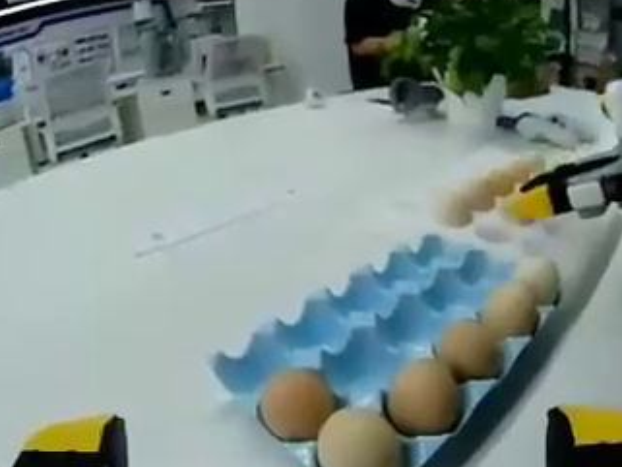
Checking: how far is the table at column 47, row 316 from pixel column 502, row 223? Roughly is fine.
=> ~471 mm
What depth would a depth sensor at the camera report for pixel column 409, row 374? Roughly is fine.
=> Roughly 206 mm.
Checking: how far is the table at column 47, row 316 from my camera right now? Roughly is fine.
=> 348 mm from the camera.
Pixel column 512, row 186 vs the blue tray at column 365, row 326: how much deeper into the scene is the first? Roughly is fine.
=> 187 mm, approximately.
